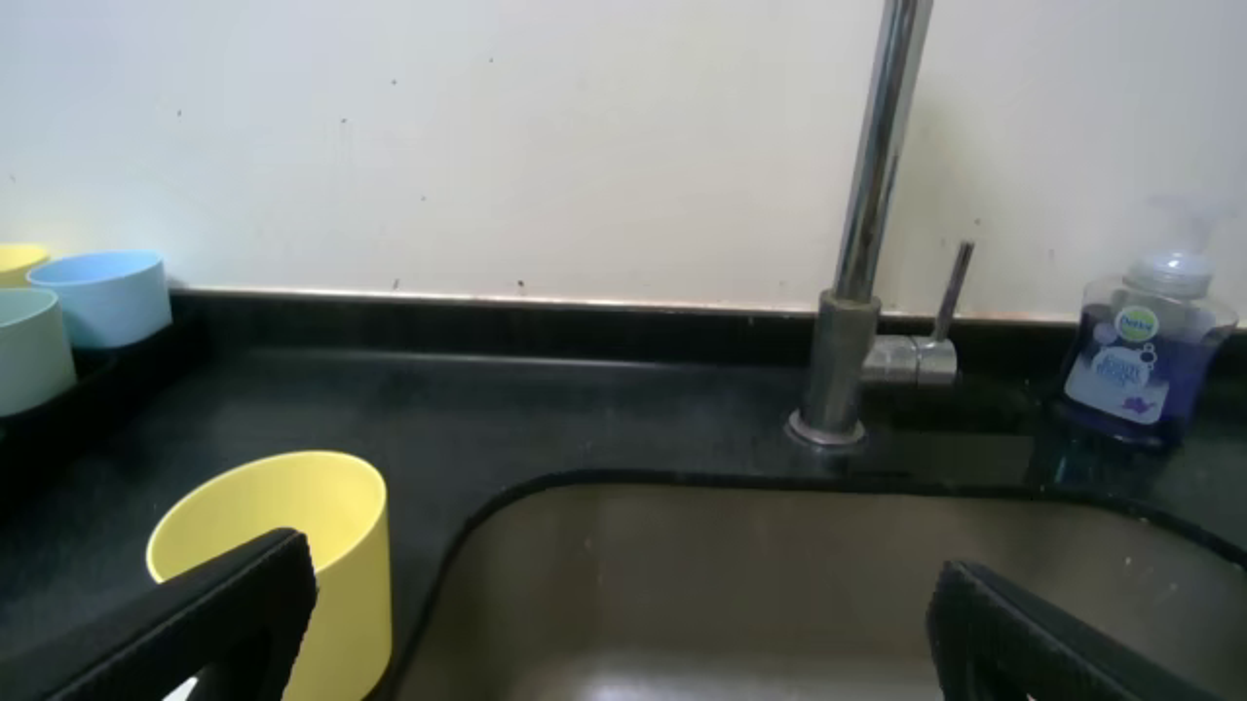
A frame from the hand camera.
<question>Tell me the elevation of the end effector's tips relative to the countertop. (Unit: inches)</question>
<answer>Around 6.7 inches.</answer>
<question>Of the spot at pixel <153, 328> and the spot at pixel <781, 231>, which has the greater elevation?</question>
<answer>The spot at pixel <781, 231>.</answer>
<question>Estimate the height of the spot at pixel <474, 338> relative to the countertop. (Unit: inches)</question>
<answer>Around 0.7 inches.</answer>
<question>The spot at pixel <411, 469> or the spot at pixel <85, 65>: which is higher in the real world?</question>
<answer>The spot at pixel <85, 65>.</answer>
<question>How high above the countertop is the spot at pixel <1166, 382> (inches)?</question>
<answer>Around 1.8 inches.</answer>
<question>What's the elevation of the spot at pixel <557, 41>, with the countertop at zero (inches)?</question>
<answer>Around 9.1 inches.</answer>
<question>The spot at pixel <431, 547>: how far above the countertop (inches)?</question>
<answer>Around 0.0 inches.</answer>
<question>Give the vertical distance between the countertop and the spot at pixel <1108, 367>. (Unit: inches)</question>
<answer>Around 1.8 inches.</answer>
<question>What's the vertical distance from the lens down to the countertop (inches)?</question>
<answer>Around 9.7 inches.</answer>
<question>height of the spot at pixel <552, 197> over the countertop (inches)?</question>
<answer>Around 5.0 inches.</answer>
